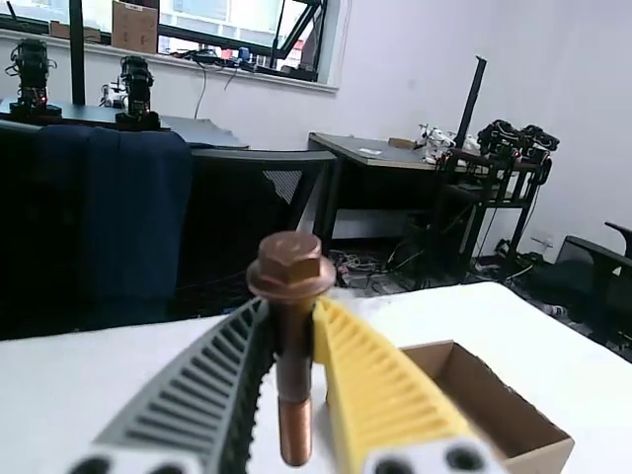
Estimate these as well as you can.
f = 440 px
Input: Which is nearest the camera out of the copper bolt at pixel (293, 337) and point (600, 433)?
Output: the copper bolt at pixel (293, 337)
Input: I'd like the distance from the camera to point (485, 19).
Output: 2.56 m
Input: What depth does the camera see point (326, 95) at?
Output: 2.29 m
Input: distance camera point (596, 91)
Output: 2.42 m
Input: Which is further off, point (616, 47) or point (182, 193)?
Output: point (616, 47)
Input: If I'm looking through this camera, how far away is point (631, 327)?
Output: 1.71 m
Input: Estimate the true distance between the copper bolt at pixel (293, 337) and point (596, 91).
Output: 2.88 m
